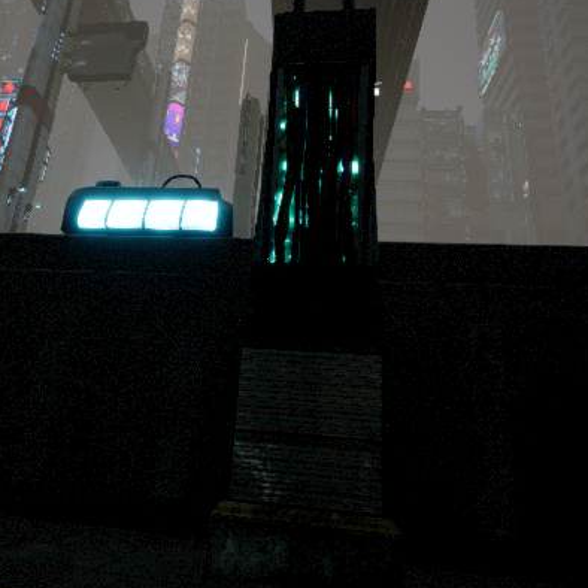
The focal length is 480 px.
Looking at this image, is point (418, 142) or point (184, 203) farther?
point (418, 142)

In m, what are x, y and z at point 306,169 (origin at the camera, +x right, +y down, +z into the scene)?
(0.06, -0.78, 3.07)

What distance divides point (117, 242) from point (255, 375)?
1.86 metres

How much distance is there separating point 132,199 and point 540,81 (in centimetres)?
8385

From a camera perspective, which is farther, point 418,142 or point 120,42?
point 418,142

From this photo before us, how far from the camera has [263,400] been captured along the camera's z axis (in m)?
2.16

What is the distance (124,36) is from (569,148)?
60587 mm

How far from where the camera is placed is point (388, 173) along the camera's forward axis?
208 feet

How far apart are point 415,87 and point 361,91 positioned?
7144 centimetres

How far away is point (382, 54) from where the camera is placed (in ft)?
68.5

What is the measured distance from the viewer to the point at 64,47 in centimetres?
2374

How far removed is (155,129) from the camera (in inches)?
1534

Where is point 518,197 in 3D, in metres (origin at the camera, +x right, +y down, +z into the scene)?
(27.53, -11.95, 65.39)

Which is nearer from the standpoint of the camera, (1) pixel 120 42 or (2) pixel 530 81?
(1) pixel 120 42

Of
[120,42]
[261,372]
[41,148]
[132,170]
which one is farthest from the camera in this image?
[132,170]

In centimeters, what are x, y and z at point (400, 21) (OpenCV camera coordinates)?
(388, -1036, 1947)

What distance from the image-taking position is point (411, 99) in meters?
67.2

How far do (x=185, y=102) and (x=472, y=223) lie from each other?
136ft

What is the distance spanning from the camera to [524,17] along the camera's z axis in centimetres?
7818

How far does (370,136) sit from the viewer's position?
2720 mm

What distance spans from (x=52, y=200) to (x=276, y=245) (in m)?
78.7

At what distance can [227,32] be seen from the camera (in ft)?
251

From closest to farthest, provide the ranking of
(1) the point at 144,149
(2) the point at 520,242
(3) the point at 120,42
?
(3) the point at 120,42 < (1) the point at 144,149 < (2) the point at 520,242
